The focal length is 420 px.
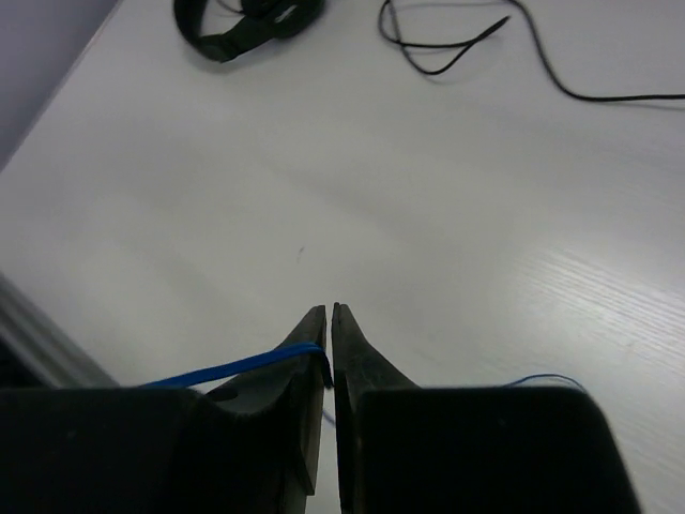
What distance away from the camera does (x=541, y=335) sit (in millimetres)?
286

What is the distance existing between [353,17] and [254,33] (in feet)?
0.330

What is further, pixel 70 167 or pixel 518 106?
pixel 70 167

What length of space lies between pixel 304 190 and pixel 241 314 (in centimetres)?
12.2

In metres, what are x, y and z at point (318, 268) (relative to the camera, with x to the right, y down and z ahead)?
(-0.022, 0.007, 0.353)

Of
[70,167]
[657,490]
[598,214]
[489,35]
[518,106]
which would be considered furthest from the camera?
[70,167]

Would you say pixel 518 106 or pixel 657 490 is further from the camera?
pixel 518 106

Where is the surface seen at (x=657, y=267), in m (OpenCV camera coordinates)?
(0.208, 0.005, 0.277)

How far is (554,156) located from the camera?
1.048 ft

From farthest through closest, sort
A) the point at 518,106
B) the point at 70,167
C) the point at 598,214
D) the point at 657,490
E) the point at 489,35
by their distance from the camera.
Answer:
the point at 70,167 > the point at 489,35 > the point at 518,106 > the point at 598,214 > the point at 657,490

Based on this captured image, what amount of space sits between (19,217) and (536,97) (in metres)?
0.563

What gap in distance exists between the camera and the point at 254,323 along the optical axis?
0.356 m

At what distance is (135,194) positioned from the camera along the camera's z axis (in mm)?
443

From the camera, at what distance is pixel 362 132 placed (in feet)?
1.241

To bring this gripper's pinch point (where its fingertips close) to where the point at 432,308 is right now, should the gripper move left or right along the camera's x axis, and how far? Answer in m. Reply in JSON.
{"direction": "right", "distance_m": 0.071}

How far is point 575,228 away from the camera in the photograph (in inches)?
11.80

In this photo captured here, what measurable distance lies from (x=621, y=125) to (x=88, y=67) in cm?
59.4

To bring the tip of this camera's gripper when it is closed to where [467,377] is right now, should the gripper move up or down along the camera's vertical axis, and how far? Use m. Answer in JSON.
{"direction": "down", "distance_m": 0.062}

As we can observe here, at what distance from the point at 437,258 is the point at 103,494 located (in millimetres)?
309

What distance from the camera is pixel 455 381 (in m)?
0.295

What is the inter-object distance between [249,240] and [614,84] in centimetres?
32.1

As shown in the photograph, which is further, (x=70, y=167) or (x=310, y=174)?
(x=70, y=167)

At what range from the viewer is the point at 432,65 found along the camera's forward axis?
0.376 m

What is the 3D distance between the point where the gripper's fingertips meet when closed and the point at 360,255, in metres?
0.198

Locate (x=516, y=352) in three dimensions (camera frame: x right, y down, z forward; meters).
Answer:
(0.118, 0.064, 0.288)

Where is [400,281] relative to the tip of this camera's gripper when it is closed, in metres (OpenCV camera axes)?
(0.049, -0.003, 0.179)

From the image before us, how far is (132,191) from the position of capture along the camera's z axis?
44.5cm
